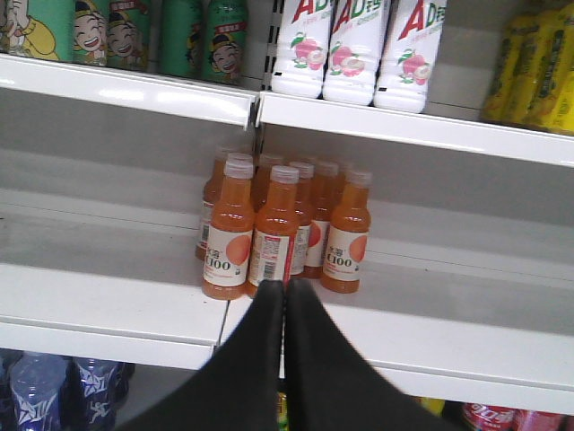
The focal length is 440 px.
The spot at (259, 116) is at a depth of 0.45 metres.
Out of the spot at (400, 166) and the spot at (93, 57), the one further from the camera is the spot at (400, 166).
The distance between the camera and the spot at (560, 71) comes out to 0.58 metres.
